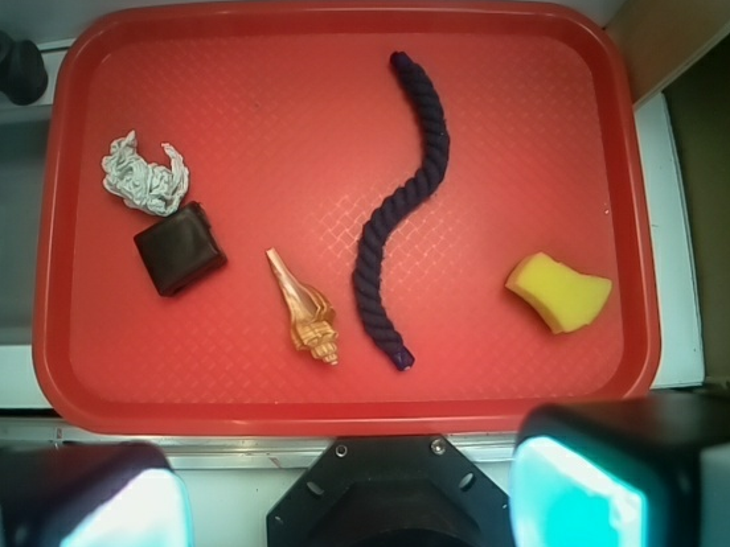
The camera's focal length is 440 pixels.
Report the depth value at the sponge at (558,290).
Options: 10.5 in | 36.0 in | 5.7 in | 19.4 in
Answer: 10.5 in
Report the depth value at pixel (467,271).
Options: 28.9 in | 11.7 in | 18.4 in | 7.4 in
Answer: 11.7 in
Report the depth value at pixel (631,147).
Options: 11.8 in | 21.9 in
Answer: 11.8 in
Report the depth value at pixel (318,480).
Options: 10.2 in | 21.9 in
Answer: 10.2 in
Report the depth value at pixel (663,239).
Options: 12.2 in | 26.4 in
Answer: 12.2 in
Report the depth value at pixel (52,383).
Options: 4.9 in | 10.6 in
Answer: 10.6 in
